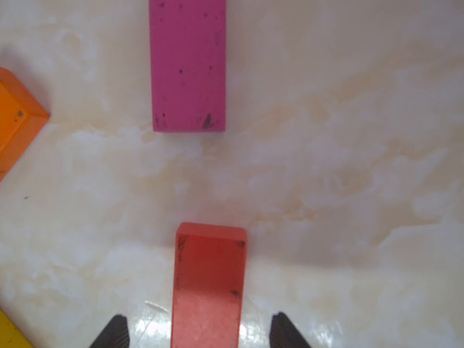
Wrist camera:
The left-right offset of the magenta block at pixel (x=187, y=41) with respect to the end effector is 4 mm left.
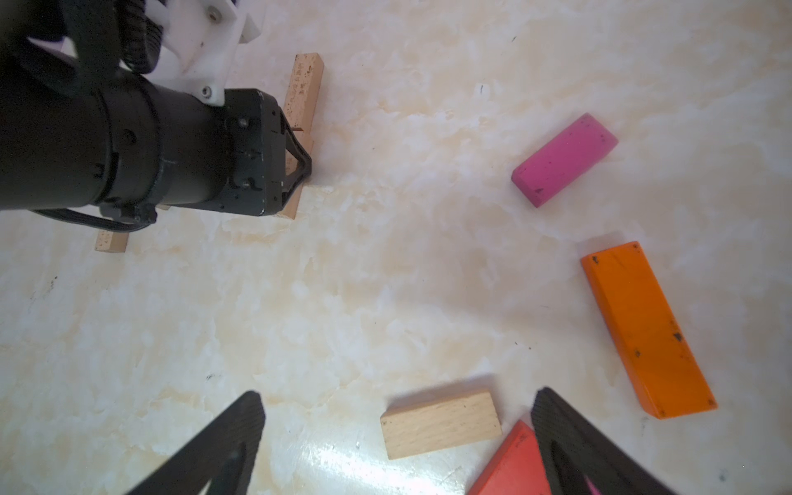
The left-right offset of the magenta block at pixel (x=563, y=158) with respect to the end effector is 114 mm right.
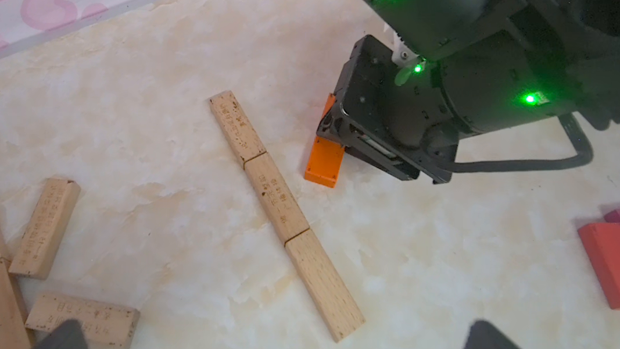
The left-right offset of the orange block at pixel (x=323, y=162) with respect to the end effector is 41 mm right.
